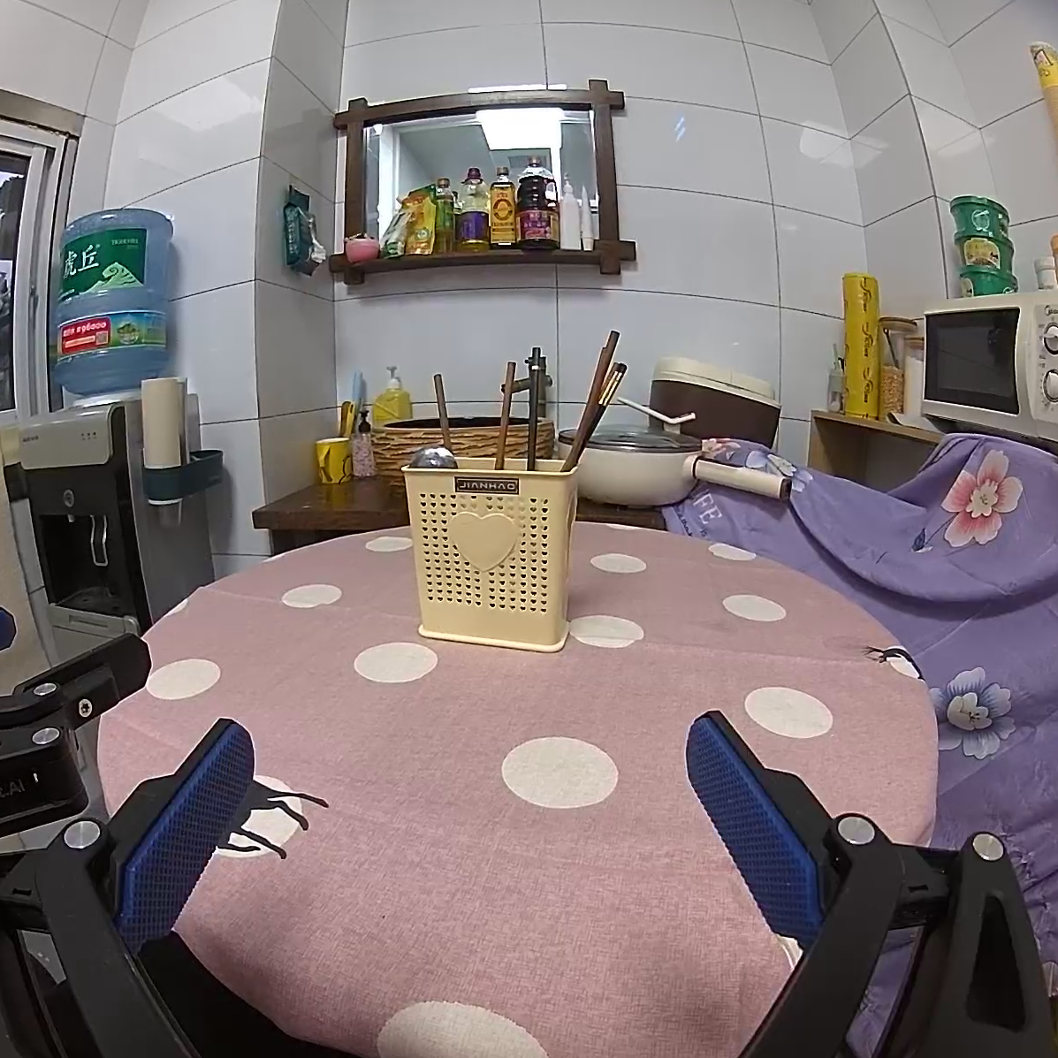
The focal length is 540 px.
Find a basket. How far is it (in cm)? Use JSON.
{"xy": [489, 533], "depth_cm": 44.0}
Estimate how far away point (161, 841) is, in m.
0.068
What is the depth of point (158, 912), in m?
0.063
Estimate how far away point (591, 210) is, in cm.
113.2
